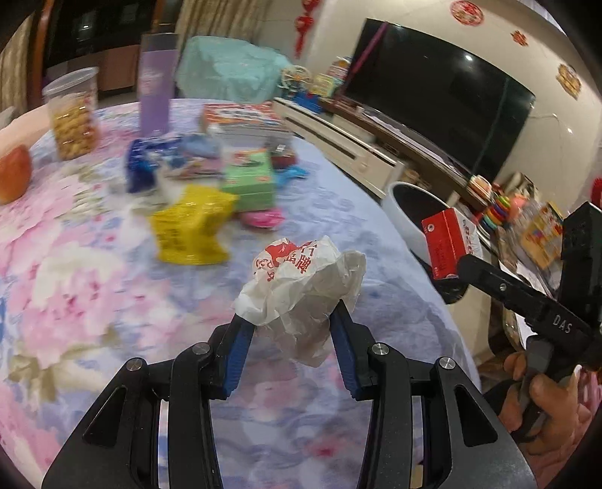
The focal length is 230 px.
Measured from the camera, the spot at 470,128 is 34.1 in away.
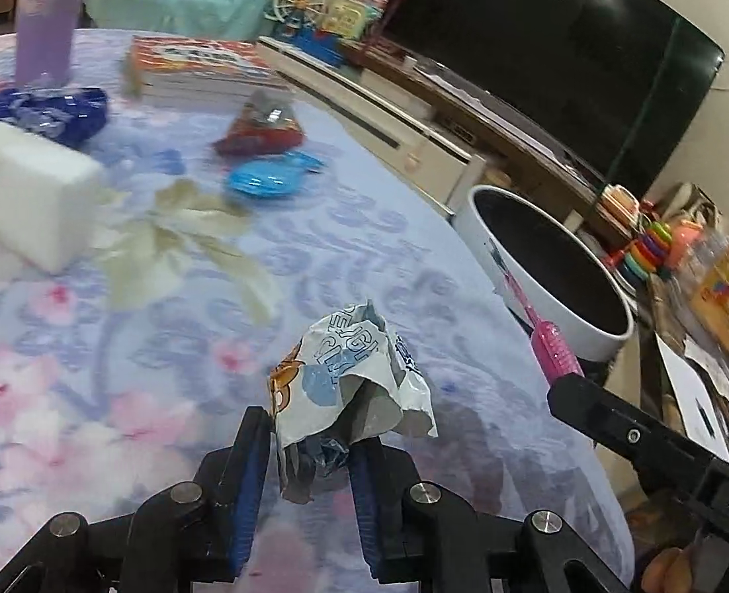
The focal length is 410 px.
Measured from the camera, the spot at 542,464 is 7.6 in away.
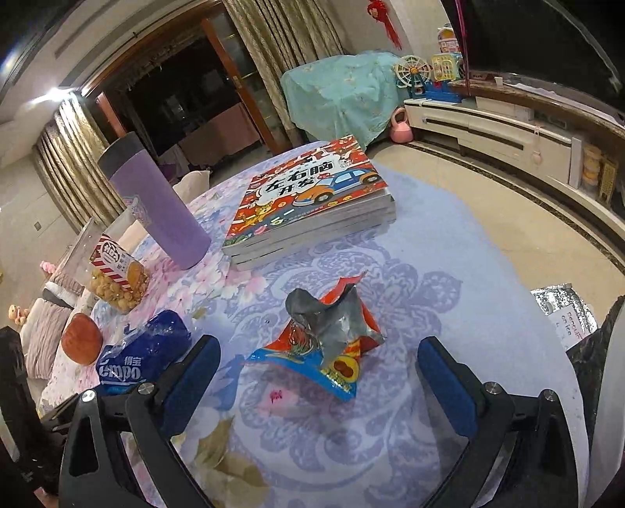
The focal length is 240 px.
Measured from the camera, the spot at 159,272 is 12.9 in away.
